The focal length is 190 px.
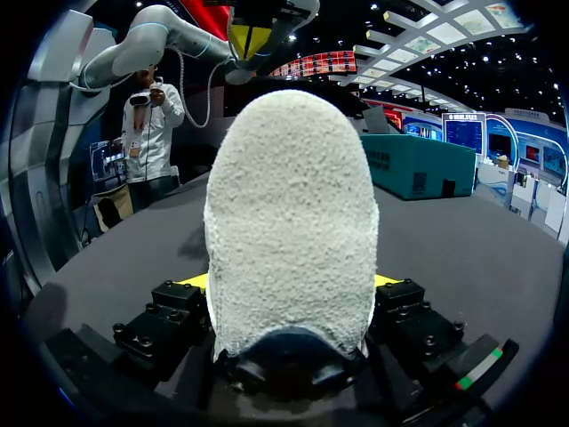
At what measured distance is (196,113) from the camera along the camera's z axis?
225.3 centimetres

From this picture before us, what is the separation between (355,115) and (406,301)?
111.66 inches

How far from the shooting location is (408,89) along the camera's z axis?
455.9 cm

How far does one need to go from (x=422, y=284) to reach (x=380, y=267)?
0.160ft

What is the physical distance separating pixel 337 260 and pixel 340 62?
572.9cm

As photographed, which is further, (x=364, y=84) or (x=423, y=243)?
(x=364, y=84)

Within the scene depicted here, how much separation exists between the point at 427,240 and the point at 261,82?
2731 millimetres

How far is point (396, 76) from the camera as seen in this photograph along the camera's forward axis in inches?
172.61

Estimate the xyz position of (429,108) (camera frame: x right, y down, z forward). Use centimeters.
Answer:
(496.0, -335.3, 457.3)

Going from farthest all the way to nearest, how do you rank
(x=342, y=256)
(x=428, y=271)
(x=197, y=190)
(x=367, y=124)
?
(x=367, y=124) > (x=197, y=190) > (x=428, y=271) > (x=342, y=256)

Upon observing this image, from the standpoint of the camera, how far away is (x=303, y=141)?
54 mm

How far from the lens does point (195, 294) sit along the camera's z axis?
0.071 m

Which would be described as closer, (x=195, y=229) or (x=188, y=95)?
(x=195, y=229)

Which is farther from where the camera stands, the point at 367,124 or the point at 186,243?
the point at 367,124

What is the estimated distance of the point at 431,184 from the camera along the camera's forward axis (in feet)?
1.122

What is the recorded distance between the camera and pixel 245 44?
0.443ft

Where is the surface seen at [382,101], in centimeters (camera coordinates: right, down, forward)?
(297.4, -323.9, 476.6)

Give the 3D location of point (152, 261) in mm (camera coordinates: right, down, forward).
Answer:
(-164, 68, 177)

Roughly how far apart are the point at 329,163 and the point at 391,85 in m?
6.843

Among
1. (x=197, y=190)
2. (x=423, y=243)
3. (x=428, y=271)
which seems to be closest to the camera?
(x=428, y=271)

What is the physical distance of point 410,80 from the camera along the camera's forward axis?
4.288 metres

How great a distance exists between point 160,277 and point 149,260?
47 mm

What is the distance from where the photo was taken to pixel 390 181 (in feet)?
1.335
